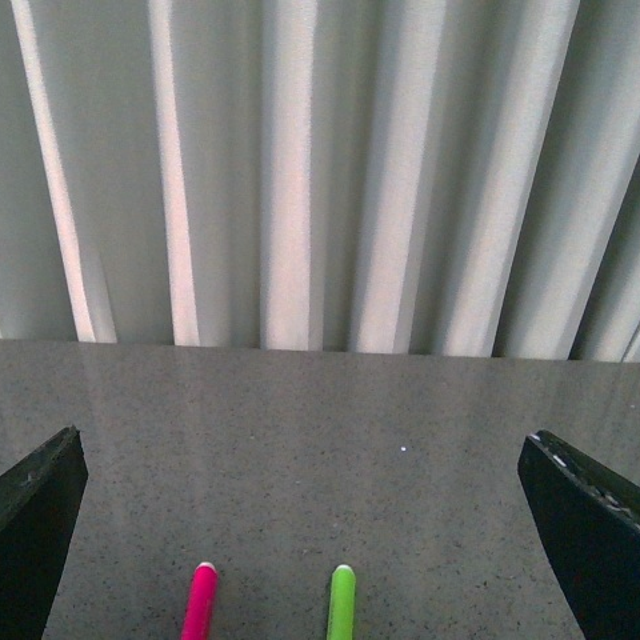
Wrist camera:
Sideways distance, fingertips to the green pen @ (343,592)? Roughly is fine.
Best guess: 5cm right.
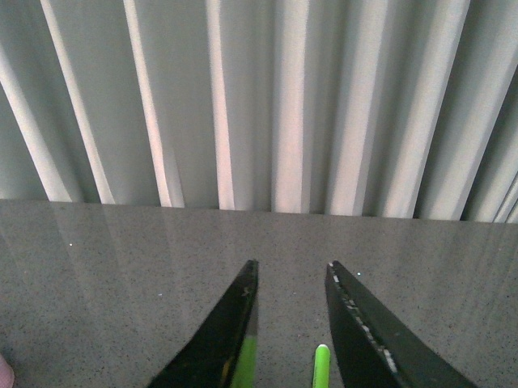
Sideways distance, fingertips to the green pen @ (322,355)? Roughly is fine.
Best guess: 6cm right.
